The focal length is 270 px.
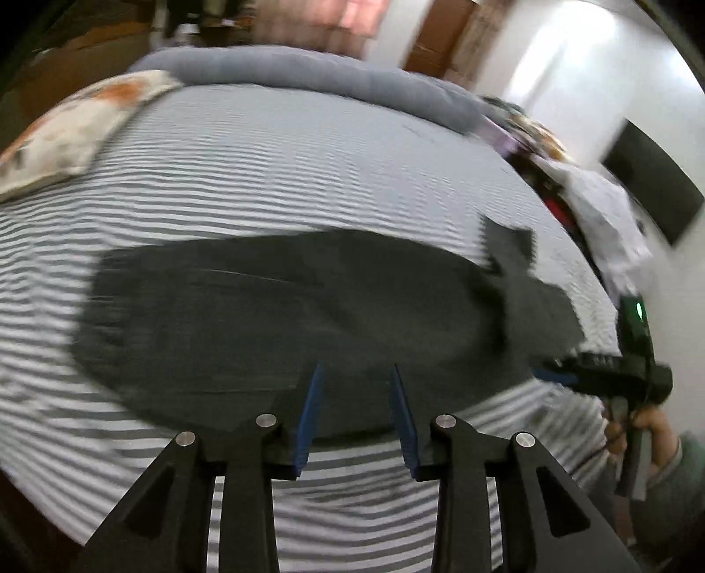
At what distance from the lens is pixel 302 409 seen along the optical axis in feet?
0.267

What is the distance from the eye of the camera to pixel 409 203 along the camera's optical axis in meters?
0.472

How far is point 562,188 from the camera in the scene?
4.661 feet

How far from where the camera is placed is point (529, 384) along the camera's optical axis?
333mm

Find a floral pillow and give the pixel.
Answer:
(79,128)

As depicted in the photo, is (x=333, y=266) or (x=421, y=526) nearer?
(x=421, y=526)

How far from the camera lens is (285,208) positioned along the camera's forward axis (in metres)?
0.361

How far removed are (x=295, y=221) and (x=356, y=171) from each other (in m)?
0.209

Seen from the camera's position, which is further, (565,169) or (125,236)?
(565,169)

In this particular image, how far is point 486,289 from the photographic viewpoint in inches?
15.17

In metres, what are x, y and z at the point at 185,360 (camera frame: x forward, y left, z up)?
(0.209, 0.153, -0.058)

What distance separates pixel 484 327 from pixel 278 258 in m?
0.289

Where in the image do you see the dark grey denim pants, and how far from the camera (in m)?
[282,309], 0.273 m

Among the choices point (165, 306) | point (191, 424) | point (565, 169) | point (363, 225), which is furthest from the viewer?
point (565, 169)

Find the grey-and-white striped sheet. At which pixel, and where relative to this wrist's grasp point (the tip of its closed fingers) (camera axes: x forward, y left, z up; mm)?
(287,176), offset (275, 108, 233)

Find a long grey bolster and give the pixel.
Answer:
[309, 79]

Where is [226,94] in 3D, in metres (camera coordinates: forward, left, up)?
(0.603, 0.398, 0.641)

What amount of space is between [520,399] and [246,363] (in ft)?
1.177

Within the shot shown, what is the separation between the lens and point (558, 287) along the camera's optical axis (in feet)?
1.709

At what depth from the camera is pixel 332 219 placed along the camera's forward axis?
0.376m

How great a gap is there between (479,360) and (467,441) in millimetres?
291
